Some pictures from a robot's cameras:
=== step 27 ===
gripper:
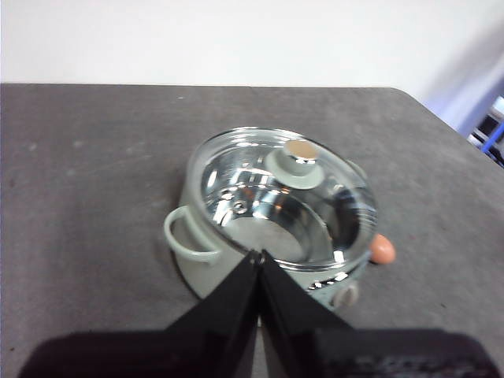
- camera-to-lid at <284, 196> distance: 52.9 cm
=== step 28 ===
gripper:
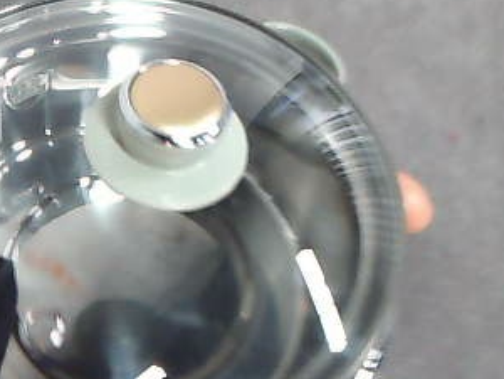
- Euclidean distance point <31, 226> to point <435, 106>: 33.6 cm
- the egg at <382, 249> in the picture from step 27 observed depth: 54.9 cm
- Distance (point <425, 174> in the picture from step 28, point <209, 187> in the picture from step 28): 30.2 cm
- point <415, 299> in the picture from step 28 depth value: 51.1 cm
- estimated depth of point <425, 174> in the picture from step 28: 57.4 cm
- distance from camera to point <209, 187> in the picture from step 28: 31.1 cm
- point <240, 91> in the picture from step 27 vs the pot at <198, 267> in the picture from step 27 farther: point <240, 91> in the picture from step 27
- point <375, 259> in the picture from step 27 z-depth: 55.7 cm
